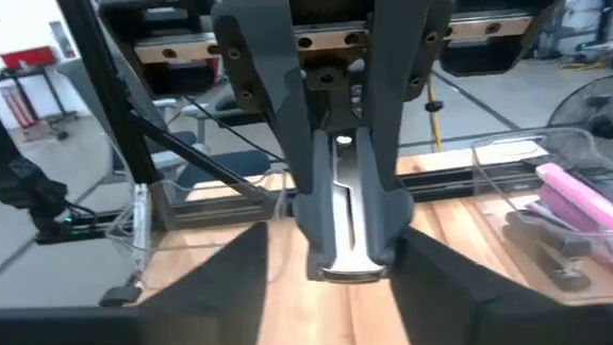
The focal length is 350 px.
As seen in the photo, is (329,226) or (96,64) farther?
(96,64)

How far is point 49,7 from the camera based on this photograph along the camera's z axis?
15.540ft

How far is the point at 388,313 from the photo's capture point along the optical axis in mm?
426

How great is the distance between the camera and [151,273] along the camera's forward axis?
0.559 meters

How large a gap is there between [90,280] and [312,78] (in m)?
2.269

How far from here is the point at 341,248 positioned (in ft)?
0.318

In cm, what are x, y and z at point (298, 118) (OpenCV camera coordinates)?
(-0.3, -1.8, 12.0)

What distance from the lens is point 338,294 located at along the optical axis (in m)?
0.463

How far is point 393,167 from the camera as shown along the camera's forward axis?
0.113 metres

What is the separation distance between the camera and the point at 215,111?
112.9cm

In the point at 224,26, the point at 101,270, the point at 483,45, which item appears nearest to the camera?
the point at 224,26

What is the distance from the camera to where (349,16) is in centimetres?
14.7

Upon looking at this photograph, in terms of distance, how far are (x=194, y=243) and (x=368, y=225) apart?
0.571 m

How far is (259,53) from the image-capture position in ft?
0.415

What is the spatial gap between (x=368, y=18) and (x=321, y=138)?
62 mm

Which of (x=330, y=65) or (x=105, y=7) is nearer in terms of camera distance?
(x=105, y=7)

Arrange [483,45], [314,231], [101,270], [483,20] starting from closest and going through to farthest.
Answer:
[314,231], [483,20], [483,45], [101,270]

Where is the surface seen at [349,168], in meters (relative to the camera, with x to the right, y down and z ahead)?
(0.014, -0.001, 0.114)

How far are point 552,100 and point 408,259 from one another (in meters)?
3.965

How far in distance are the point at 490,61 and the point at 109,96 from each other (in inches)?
21.55

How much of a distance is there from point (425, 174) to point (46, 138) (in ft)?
18.451

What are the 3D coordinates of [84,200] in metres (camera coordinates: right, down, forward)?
(-1.886, 0.240, 2.857)

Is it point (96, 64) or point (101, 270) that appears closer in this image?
point (96, 64)
